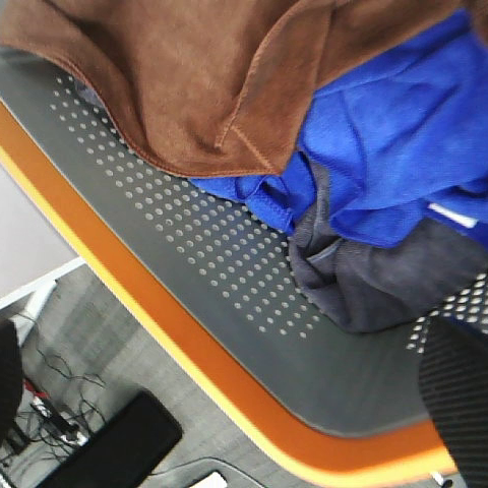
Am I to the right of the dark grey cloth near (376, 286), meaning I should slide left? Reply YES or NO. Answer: NO
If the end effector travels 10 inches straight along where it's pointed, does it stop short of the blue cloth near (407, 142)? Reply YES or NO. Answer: NO
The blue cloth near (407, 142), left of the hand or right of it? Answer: right
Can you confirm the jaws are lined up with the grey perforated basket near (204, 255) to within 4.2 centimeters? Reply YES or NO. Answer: NO
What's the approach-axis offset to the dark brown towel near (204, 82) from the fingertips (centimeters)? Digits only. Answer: 22.3
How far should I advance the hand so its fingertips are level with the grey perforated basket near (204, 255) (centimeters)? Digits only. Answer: 19.8
